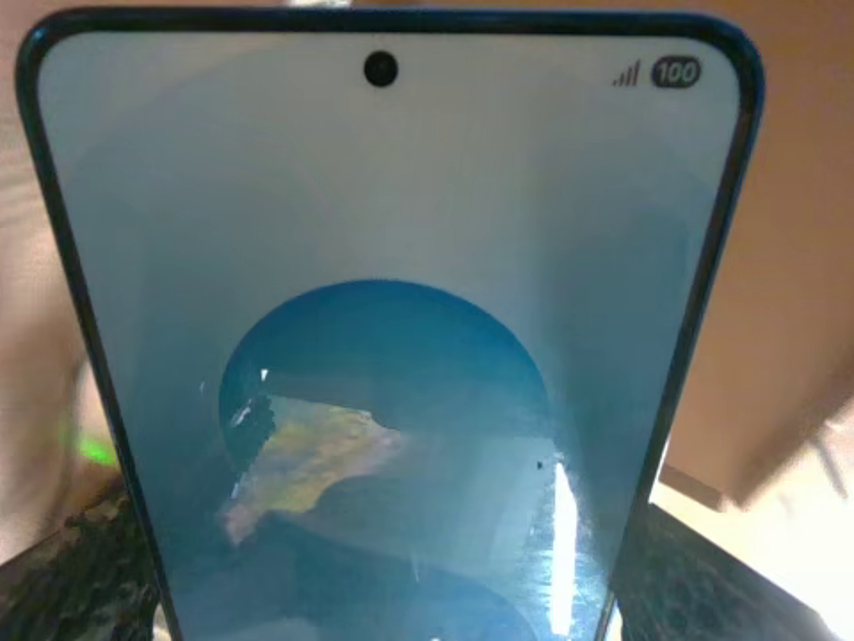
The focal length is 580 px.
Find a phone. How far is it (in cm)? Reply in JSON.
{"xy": [390, 203], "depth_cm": 6.9}
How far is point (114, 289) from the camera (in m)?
0.074
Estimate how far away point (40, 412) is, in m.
0.350
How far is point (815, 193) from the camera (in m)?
0.727
